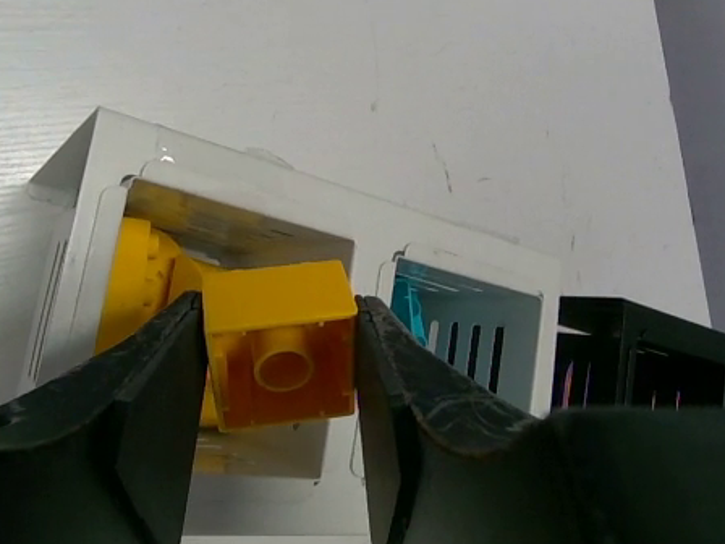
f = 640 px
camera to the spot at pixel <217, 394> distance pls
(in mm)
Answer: 138
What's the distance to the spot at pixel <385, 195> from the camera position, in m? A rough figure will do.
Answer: 0.38
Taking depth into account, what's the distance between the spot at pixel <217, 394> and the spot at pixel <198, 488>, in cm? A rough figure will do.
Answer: 5
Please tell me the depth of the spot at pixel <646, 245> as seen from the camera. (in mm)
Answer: 533
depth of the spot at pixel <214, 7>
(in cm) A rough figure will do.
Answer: 31
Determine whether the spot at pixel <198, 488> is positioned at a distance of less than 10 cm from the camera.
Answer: Nope
